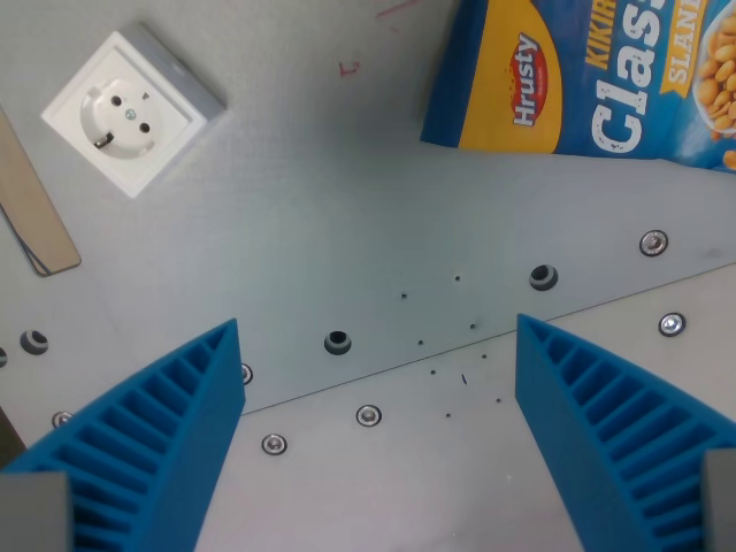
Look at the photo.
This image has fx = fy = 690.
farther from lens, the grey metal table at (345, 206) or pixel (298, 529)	Pixel (298, 529)
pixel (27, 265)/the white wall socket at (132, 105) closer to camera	The white wall socket at (132, 105)
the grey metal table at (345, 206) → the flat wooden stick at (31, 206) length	19 cm
